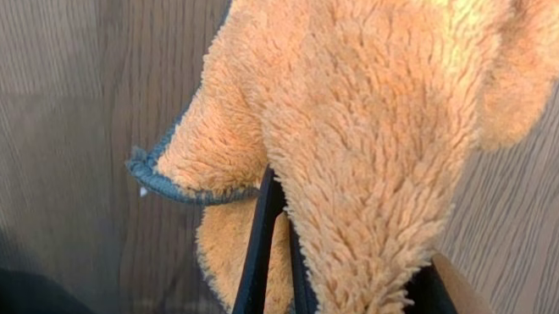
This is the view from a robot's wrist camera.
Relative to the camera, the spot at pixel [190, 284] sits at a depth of 0.531 m.
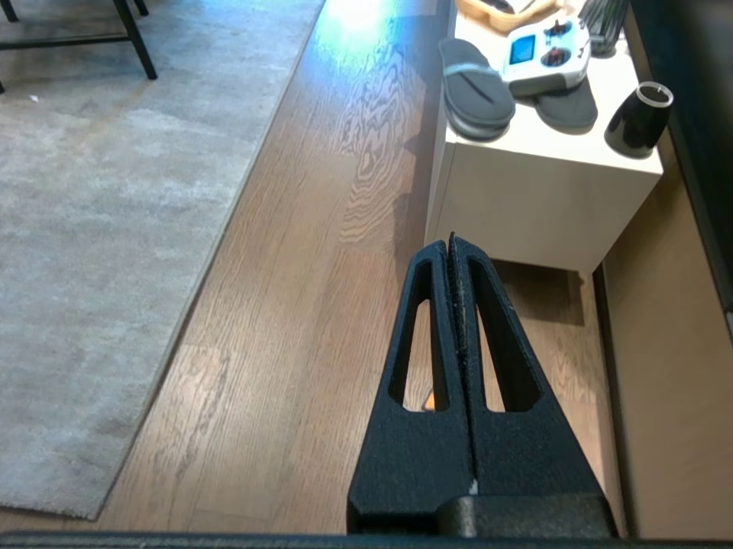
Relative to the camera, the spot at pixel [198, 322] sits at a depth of 1.061 m.
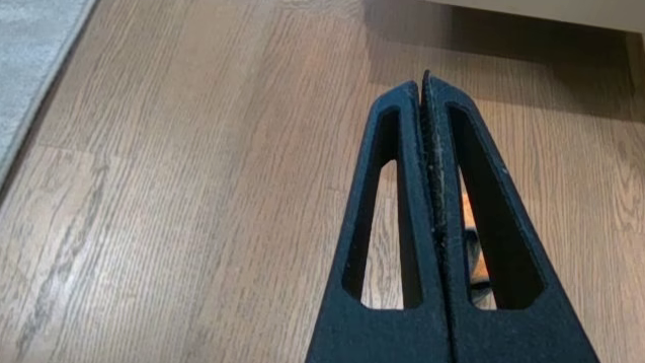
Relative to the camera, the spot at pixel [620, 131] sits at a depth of 0.928 m.
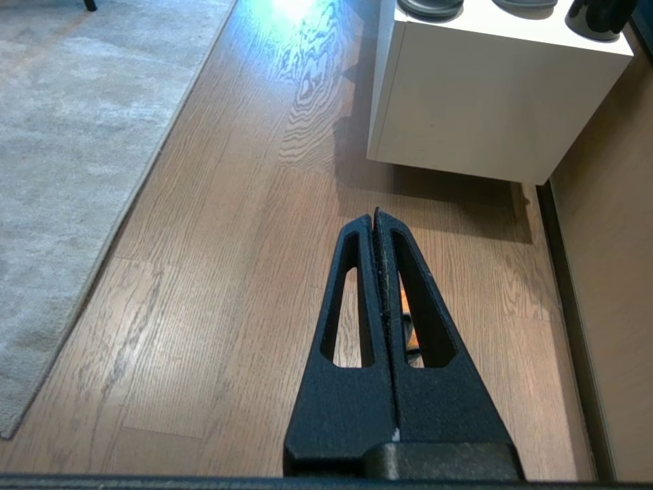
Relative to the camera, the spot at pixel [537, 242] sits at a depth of 0.969 m.
